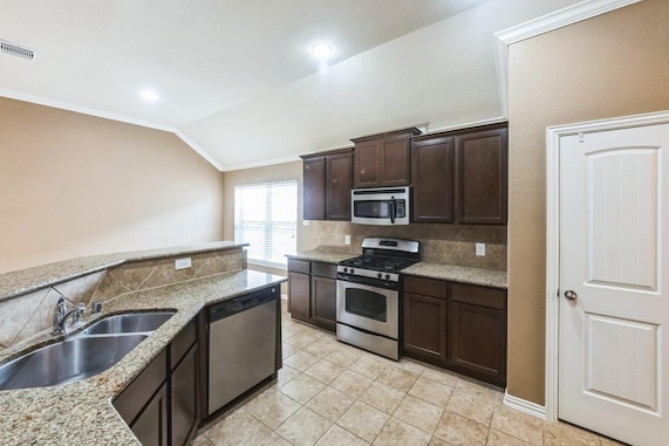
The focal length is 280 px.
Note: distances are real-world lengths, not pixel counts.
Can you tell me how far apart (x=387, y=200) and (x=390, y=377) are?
1846mm

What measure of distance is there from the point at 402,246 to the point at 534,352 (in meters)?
1.70

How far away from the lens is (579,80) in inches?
76.2

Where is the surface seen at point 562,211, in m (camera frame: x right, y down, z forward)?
(1.65, -0.09, 1.99)

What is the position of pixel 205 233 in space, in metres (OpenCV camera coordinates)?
(-2.62, 0.21, 5.82)

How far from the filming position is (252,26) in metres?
2.29

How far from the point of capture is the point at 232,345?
2.20 metres

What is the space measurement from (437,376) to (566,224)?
1.77 m

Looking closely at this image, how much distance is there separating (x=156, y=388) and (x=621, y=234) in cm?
289

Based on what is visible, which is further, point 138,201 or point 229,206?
point 229,206

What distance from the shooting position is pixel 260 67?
2922 millimetres

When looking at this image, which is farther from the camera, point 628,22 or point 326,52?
point 326,52

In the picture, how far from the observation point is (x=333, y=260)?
11.8 ft

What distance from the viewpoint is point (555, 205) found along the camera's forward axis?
2000mm

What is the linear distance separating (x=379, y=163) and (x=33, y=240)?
4511mm

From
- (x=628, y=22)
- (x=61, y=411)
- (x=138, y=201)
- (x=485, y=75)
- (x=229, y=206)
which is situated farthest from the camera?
(x=229, y=206)

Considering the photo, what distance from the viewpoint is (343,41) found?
95.8 inches

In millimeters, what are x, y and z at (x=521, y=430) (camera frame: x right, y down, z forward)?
(1341, 1477, 2009)

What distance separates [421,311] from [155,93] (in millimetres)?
4134

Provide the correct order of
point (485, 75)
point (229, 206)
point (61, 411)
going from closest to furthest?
point (61, 411)
point (485, 75)
point (229, 206)

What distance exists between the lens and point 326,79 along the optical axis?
10.3 feet

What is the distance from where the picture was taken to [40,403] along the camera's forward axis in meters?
0.96

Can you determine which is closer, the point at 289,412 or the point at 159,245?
the point at 289,412
